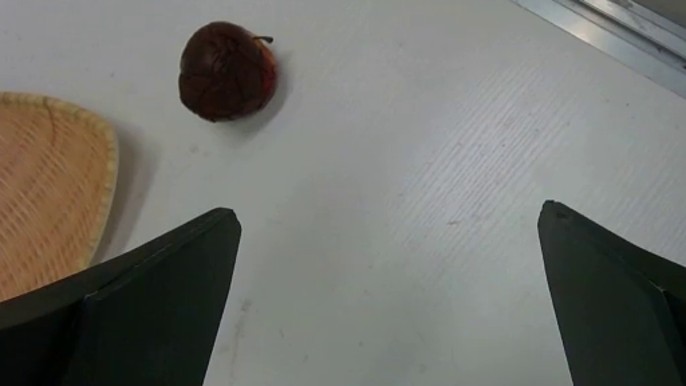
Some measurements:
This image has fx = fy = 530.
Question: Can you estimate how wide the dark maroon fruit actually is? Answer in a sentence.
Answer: The estimated width of the dark maroon fruit is 2.6 in.

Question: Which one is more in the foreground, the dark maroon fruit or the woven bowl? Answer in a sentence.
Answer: The nearer to the camera, of the dark maroon fruit and the woven bowl, is the dark maroon fruit.

